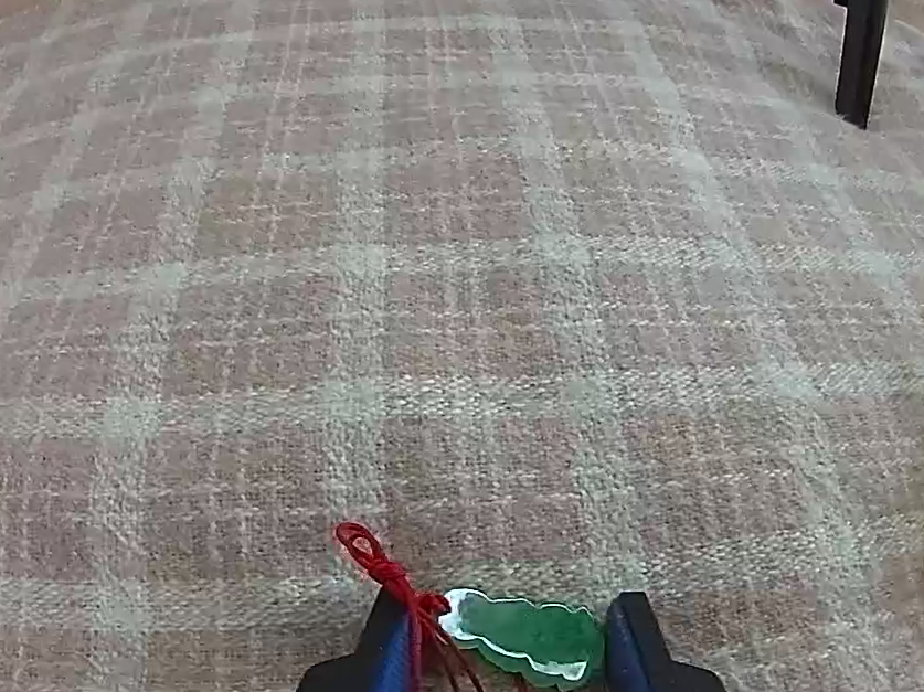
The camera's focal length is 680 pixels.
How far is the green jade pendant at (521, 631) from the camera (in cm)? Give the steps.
Actual size ~ 1.3 cm
Edges: (515, 674), (527, 600)
Apparent size = sqrt((527 - 515)**2 + (674 - 600)**2) = 75 px
Distance from the camera = focal length * actual size / apparent size = 680 * 1.3 / 75 = 11.8 cm
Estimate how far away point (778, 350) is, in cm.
15.2
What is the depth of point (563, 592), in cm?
12.0
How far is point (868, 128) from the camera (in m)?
0.213
